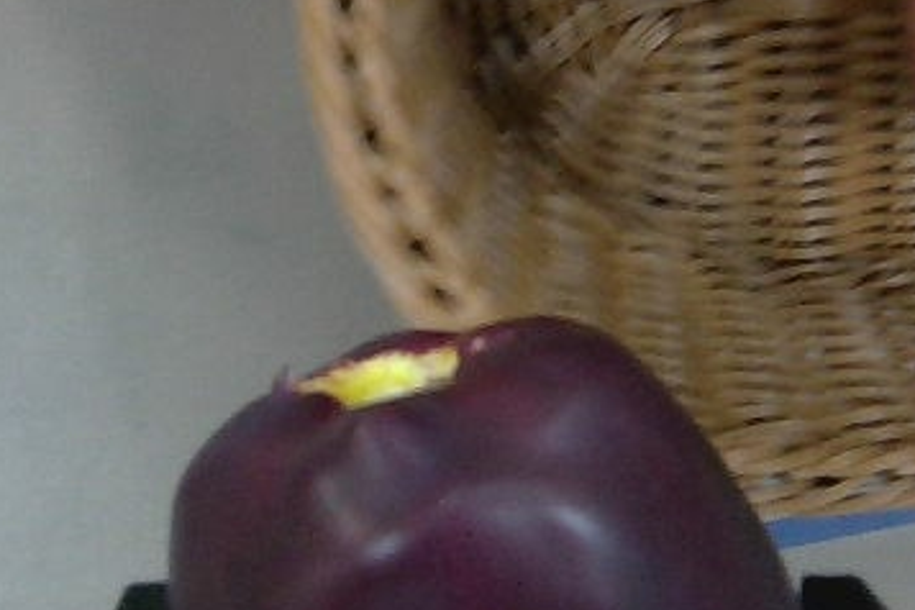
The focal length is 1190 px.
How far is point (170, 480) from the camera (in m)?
0.31
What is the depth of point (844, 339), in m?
0.29
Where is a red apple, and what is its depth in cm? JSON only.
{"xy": [478, 577], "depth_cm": 14.1}
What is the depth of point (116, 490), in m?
0.31
